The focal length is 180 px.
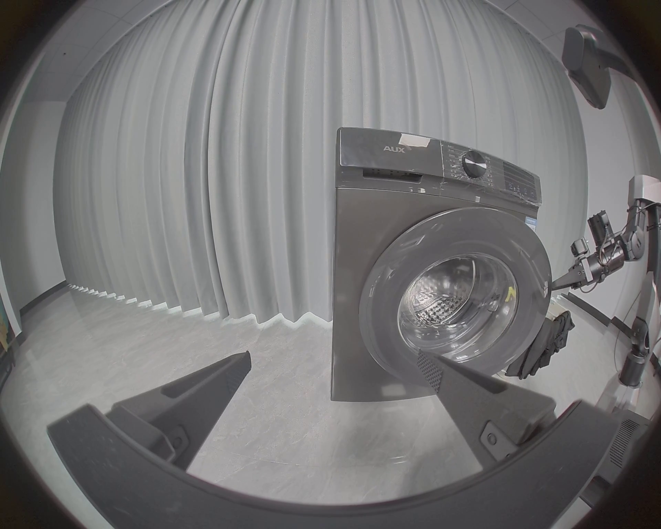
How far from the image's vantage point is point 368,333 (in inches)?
16.04

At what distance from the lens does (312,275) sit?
3.191 feet

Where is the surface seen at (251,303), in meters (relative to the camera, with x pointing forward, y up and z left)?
(1.017, -0.240, 0.478)

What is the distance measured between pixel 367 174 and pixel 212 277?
3.166 feet

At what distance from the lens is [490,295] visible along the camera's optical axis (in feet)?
1.330

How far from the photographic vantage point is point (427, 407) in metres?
0.518

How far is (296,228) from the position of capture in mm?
894

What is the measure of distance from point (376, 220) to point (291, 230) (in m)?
0.611

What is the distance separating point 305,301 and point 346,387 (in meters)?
0.595

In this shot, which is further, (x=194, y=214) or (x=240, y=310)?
(x=240, y=310)

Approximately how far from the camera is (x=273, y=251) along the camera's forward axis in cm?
93.2

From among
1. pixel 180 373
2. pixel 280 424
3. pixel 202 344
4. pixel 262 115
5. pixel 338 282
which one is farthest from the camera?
pixel 202 344

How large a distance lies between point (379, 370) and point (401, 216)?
0.452m

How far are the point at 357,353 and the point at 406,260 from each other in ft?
0.969

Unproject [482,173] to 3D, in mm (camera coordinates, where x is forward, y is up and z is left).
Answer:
(284, 195, -326)

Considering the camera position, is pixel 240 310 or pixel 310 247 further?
pixel 240 310

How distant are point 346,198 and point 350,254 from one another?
117mm

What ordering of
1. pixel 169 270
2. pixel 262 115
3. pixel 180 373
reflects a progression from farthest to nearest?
pixel 169 270, pixel 262 115, pixel 180 373

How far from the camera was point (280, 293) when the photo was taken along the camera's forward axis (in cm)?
101.5

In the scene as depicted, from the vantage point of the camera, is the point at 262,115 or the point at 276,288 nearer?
the point at 262,115

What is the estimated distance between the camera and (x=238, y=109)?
2.145 ft

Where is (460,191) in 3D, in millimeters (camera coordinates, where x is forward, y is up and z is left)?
(314, 155, -279)

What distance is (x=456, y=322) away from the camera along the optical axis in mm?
478
